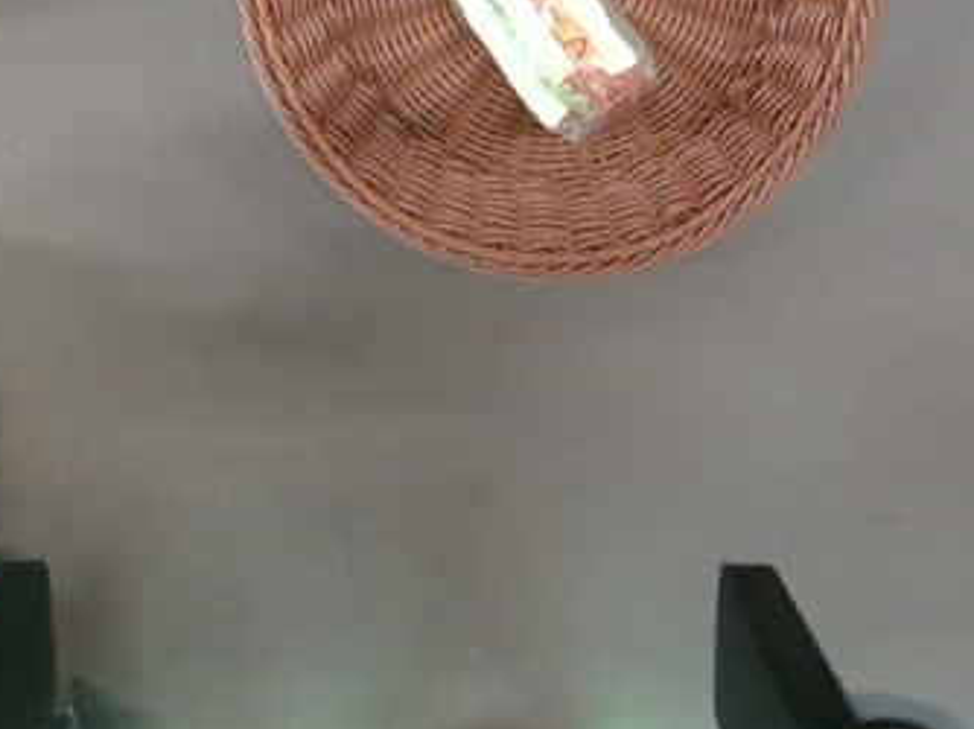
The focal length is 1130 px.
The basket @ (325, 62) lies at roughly five hundred fifty-five millimetres from the camera.
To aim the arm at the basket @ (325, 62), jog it sixty millimetres to the left and sixty-three millimetres up.
